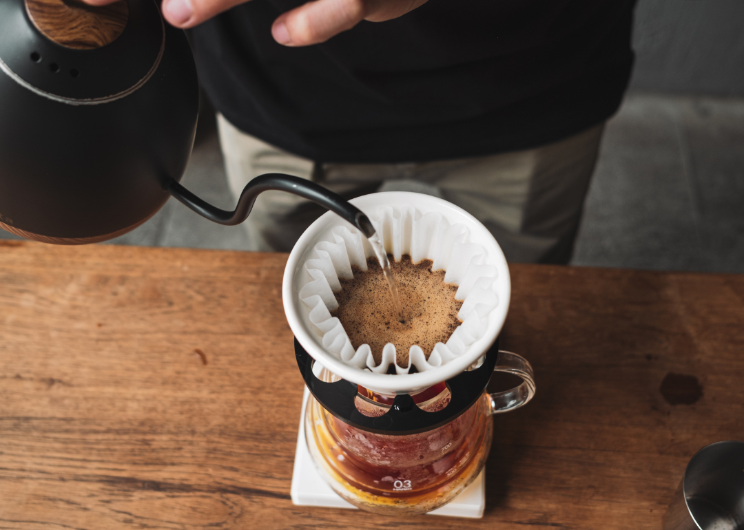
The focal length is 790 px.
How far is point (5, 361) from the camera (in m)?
0.591
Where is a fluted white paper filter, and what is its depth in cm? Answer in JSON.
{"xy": [399, 244], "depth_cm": 46.0}
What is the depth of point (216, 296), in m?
0.618
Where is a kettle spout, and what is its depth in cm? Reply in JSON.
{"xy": [277, 185], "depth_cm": 37.6}
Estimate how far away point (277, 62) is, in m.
0.645
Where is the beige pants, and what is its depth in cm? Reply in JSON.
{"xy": [473, 186], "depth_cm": 76.3}
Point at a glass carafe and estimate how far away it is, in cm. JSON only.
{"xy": [409, 454], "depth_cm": 47.4}
